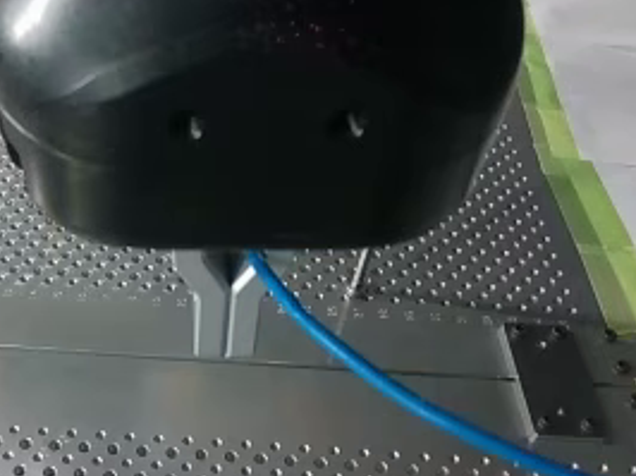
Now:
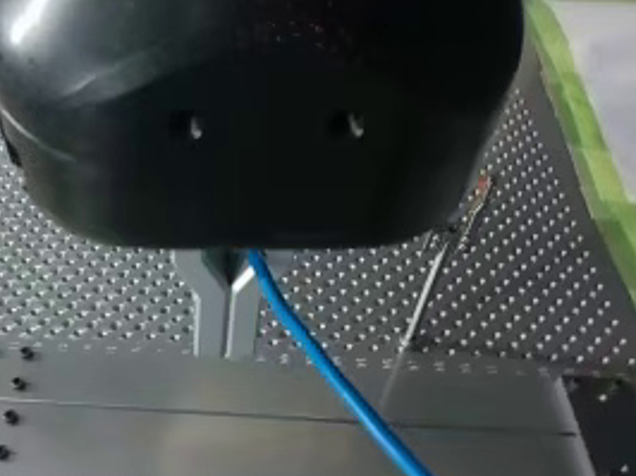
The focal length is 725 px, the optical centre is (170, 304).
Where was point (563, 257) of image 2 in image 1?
[512, 210]
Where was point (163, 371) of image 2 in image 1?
[108, 317]
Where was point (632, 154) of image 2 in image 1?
[587, 114]
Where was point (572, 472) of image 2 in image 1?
[509, 415]
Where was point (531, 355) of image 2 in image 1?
[476, 303]
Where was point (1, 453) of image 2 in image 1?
out of view
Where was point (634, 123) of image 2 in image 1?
[591, 84]
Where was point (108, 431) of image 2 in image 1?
[50, 374]
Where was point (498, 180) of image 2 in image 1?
hidden
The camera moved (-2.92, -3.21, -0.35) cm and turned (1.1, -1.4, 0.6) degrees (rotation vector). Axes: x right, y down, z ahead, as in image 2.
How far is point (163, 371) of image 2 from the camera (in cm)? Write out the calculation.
Match in image 1: (108, 317)
Lens distortion: small
Corrected for the turn = (108, 317) rotated by (-1.1, 1.4, -0.6) degrees = (126, 331)
Disparity in y = 331 - 371 = -40 px
Pixels from centre = 331 - 304 = 27 px
Depth = (focal length * move down - pixels from centre * move ahead) / disparity = (725 * (-3.21) - 27 * (-0.35)) / (-40) = (-2327.25 - (-9.45)) / (-40) = -2317.8 / (-40) = 57.9 cm
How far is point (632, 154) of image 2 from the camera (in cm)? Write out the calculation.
Match in image 1: (587, 114)
Lens distortion: small
Corrected for the turn = (587, 114) rotated by (-1.1, 1.4, -0.6) degrees = (607, 122)
Disparity in y = 122 - 154 = -32 px
Pixels from centre = 122 - 304 = -182 px
Depth = (focal length * move down - pixels from centre * move ahead) / disparity = (725 * (-3.21) - (-182) * (-0.35)) / (-32) = (-2327.25 - 63.7) / (-32) = -2390.95 / (-32) = 74.7 cm
